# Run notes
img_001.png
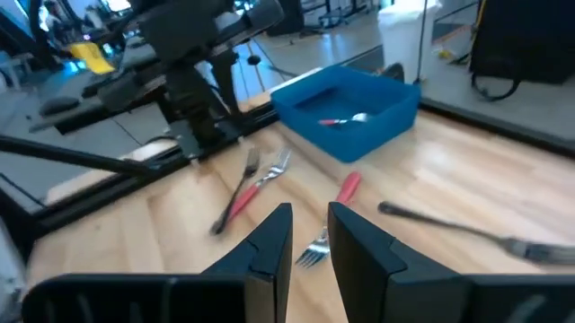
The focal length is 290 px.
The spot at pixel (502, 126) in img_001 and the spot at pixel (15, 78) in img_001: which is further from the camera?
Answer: The spot at pixel (15, 78) in img_001.
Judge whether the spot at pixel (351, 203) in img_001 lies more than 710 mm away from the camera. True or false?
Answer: False.
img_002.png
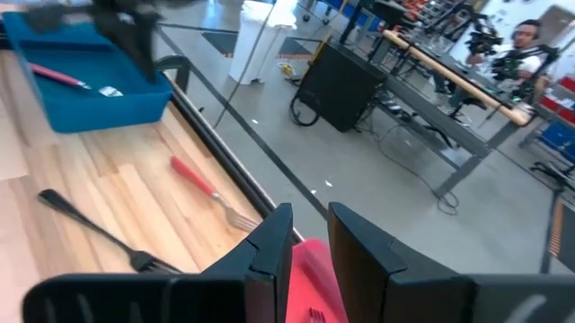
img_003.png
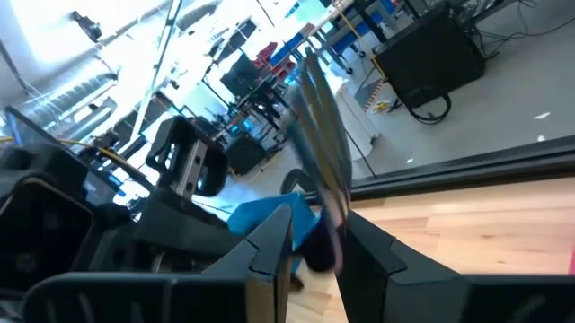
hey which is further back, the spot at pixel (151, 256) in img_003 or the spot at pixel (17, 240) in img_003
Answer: The spot at pixel (151, 256) in img_003.
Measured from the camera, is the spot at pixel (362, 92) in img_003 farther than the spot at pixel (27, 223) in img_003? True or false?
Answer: True.
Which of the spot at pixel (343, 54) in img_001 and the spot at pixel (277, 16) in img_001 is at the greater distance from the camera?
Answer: The spot at pixel (343, 54) in img_001.
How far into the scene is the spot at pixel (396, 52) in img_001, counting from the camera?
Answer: Approx. 2196 mm.
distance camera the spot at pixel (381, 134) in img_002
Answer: Approx. 2861 mm.
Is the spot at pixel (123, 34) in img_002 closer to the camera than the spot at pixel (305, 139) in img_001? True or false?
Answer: True.
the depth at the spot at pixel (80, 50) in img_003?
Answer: Approx. 3715 mm.
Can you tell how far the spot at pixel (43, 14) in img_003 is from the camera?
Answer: Approx. 3037 mm.
